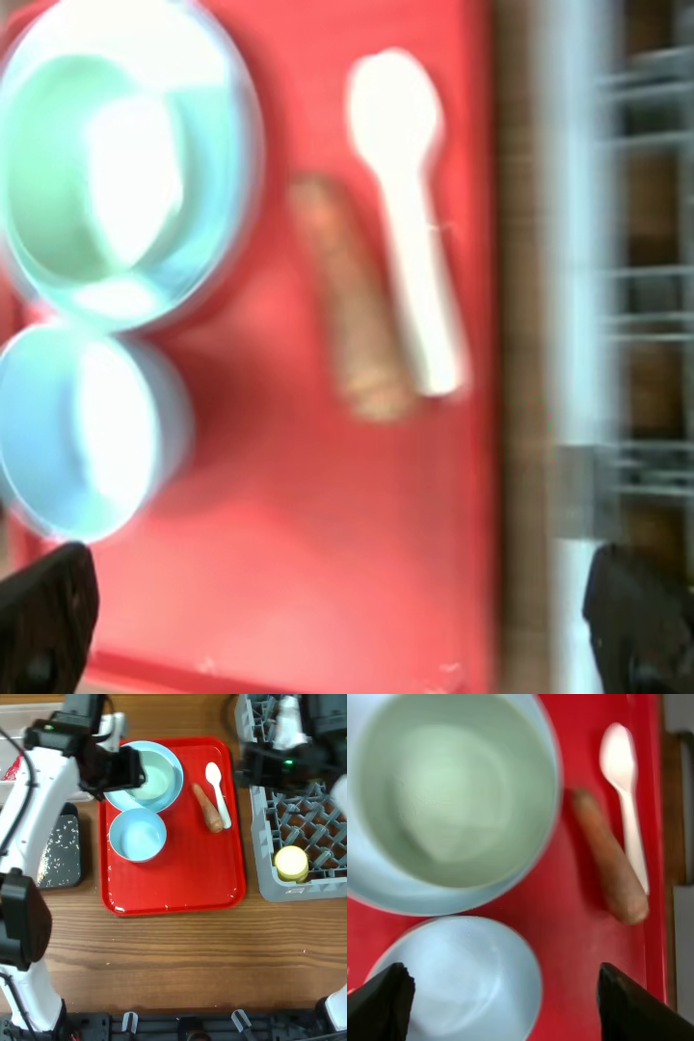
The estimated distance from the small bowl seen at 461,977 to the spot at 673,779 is 272 mm.
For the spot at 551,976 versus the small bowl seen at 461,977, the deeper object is the spot at 551,976.
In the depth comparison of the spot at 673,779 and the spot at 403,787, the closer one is the spot at 403,787.
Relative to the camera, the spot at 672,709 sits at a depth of 295 mm.
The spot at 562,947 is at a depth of 282 mm.
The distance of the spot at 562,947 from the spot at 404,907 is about 144 mm.
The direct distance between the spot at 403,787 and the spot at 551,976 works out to 200 mm.
